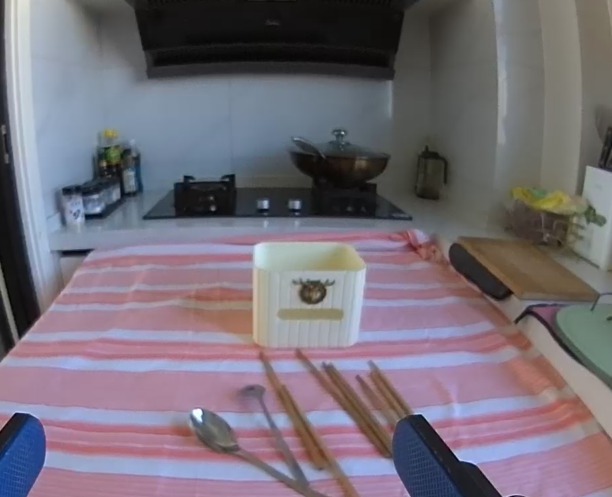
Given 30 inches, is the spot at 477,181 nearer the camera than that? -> No
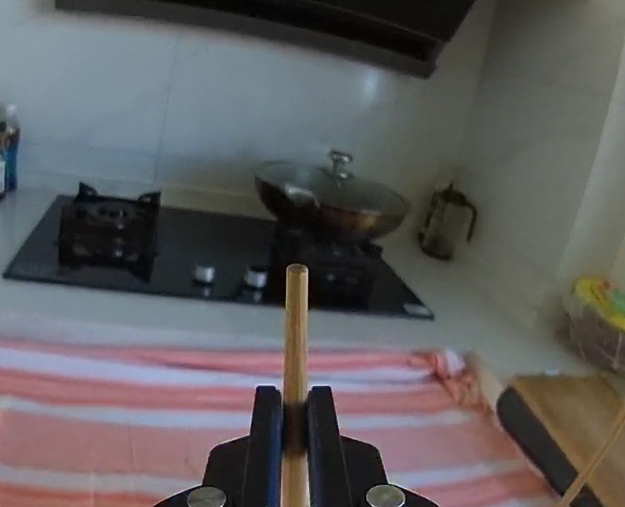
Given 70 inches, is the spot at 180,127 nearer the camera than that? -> Yes
